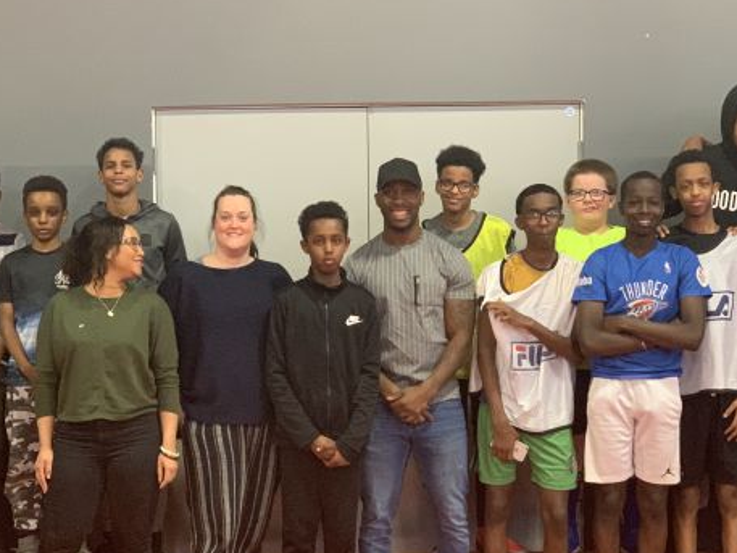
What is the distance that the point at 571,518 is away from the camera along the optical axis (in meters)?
5.21

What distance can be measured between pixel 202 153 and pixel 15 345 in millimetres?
1492

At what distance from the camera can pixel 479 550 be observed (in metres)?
5.10

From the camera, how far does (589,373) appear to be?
5.11 m

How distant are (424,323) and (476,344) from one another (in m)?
0.31

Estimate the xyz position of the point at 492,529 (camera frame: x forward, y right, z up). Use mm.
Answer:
(4855, 520, -1063)

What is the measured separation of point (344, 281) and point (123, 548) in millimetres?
1347

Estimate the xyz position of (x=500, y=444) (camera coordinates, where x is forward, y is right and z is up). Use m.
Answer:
(4.76, 0.54, -0.69)

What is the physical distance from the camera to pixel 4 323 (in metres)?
4.78

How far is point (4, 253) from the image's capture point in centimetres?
500

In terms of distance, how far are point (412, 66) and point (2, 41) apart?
2036 mm

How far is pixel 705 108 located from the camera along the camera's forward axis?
587 cm

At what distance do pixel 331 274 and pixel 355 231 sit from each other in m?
1.24

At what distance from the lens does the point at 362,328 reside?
4542 mm

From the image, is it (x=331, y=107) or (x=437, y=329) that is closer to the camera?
(x=437, y=329)

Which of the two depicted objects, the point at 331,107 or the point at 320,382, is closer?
the point at 320,382

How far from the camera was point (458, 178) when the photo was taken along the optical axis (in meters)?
5.08

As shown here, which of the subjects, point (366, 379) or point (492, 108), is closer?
point (366, 379)

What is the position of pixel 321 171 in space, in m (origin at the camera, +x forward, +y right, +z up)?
(5.78, -0.23, 0.52)

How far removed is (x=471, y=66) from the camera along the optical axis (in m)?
5.81

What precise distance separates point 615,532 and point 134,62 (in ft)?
10.5
